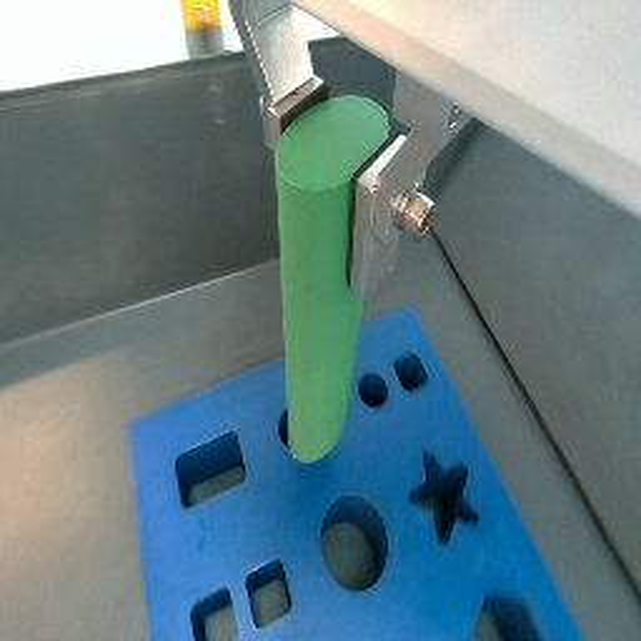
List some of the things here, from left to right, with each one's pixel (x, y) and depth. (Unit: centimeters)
- blue shape sorting board: [231, 524]; 24.3 cm
- yellow and gray object: [349, 189]; 11.1 cm

